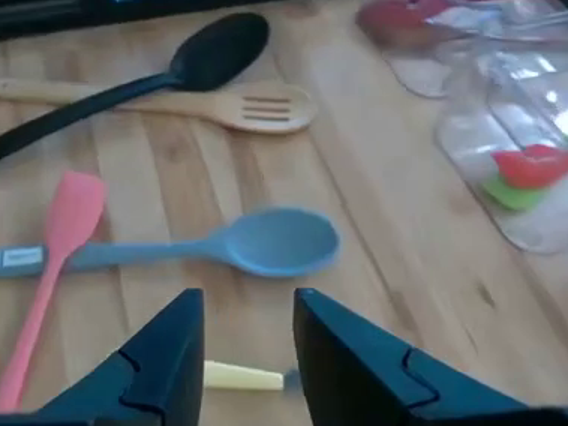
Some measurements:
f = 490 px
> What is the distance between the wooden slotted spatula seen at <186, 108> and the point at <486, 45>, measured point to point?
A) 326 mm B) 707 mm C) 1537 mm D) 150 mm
A
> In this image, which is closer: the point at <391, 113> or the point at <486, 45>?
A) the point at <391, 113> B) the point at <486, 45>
A
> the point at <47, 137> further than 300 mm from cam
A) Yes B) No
A
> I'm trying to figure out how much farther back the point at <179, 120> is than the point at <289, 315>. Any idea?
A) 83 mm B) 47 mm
A
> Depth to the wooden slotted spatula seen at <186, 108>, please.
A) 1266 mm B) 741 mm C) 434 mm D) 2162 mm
C
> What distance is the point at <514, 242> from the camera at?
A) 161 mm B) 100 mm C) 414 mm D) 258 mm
C
